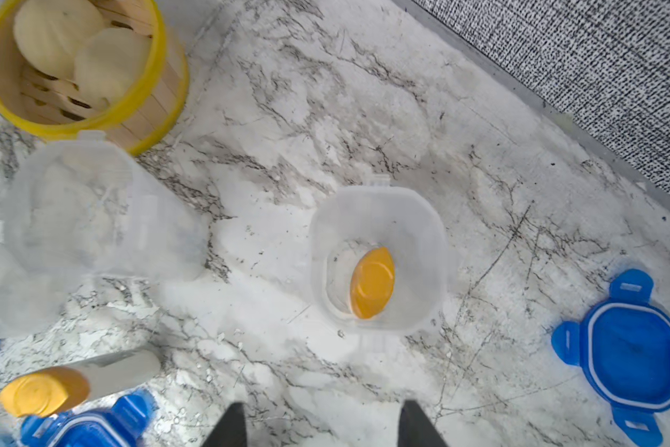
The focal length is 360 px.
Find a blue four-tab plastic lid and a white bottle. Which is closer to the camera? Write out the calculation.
Blue four-tab plastic lid: at (642, 365), depth ≈ 30.2 cm
White bottle: at (50, 390), depth ≈ 20.4 cm
Compare the depths: 20.4 < 30.2
Closer: white bottle
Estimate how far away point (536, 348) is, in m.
0.312
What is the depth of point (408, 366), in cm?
31.2
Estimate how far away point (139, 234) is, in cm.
21.2
